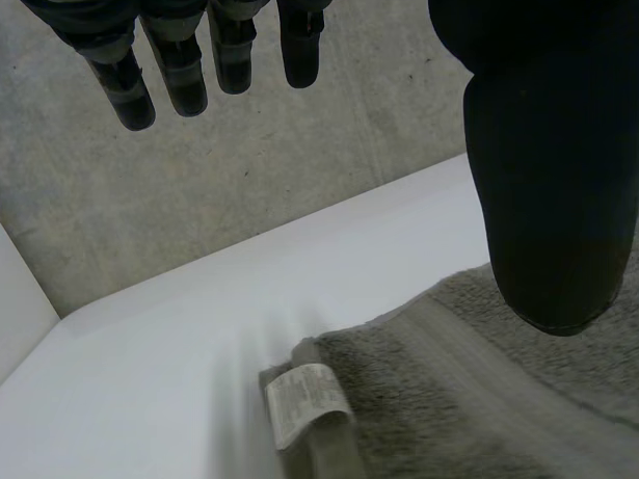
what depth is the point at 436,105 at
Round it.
About 69 cm from the camera.
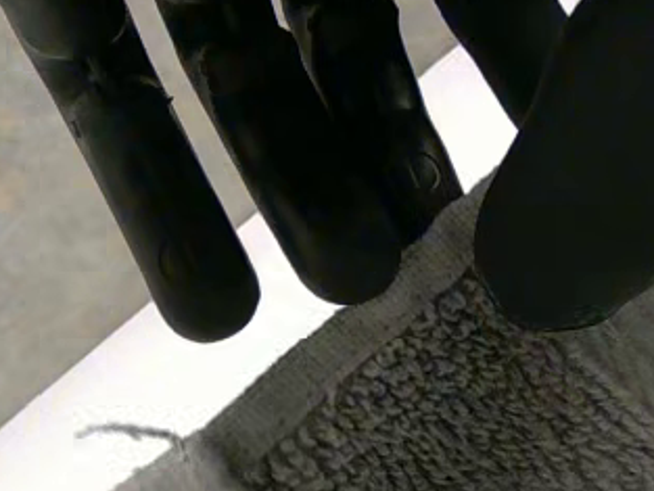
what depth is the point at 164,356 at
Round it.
About 64 cm from the camera.
